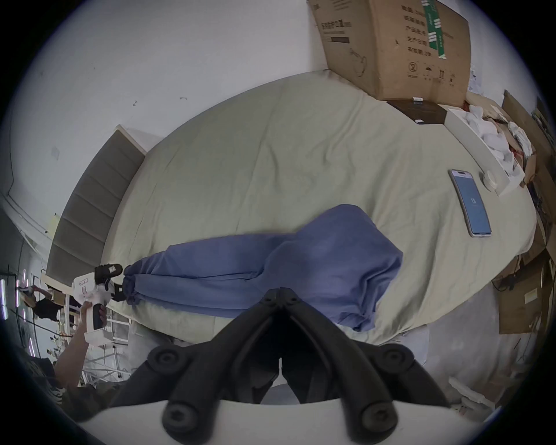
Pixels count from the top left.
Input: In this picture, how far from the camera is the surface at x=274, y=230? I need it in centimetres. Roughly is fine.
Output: 29 cm from the camera.
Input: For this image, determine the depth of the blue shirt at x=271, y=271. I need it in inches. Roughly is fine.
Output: Looks like 9 in.
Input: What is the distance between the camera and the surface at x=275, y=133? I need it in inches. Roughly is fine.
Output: Somewhere near 17 in.
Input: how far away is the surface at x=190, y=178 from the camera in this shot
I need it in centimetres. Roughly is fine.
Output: About 47 cm from the camera.
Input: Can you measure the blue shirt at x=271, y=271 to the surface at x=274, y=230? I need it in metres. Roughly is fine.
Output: Around 0.09 m.
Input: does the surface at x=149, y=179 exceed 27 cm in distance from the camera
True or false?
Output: true
